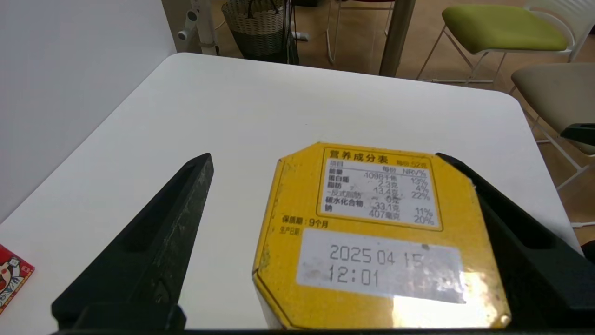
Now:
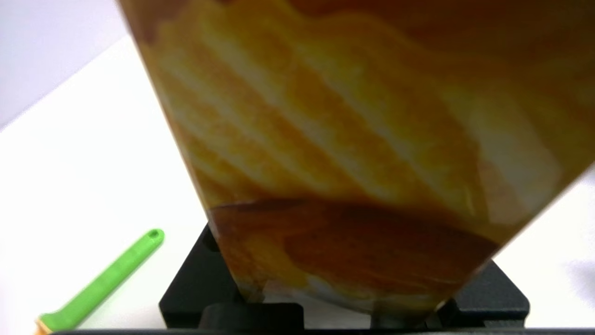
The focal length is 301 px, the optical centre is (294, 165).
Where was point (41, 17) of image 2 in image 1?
[63, 87]
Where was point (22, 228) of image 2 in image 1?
[60, 282]
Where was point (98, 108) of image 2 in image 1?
[112, 164]
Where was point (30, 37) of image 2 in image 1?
[54, 105]
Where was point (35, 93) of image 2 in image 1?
[57, 152]
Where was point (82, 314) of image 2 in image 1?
out of view
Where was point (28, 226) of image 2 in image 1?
[65, 280]
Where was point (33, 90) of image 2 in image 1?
[55, 149]
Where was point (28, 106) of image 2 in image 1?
[52, 163]
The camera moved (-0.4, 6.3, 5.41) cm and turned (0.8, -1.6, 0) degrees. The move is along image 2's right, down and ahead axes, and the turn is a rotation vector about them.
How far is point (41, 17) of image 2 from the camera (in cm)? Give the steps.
Match in image 1: (63, 87)
Lens distortion: small
Corrected for the turn = (63, 87) rotated by (-0.8, 1.6, 0) degrees = (77, 93)
Parallax in y = 93 - 17 = 76 px
Pixels from centre = 93 - 165 = -72 px
Depth = (focal length × move down - pixels from centre × move ahead) / parallax = (301 × 6.3 - (-72) × 5.41) / 76 = (1896.3 - (-389.52)) / 76 = 2285.82 / 76 = 30.1 cm
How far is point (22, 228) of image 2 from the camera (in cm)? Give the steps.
Match in image 1: (60, 282)
Lens distortion: small
Corrected for the turn = (60, 282) rotated by (-0.8, 1.6, 0) degrees = (72, 284)
Parallax in y = 284 - 228 = 56 px
Pixels from centre = 284 - 165 = 119 px
Depth = (focal length × move down - pixels from centre × move ahead) / parallax = (301 × 6.3 - 119 × 5.41) / 56 = (1896.3 - 643.79) / 56 = 1252.51 / 56 = 22.4 cm
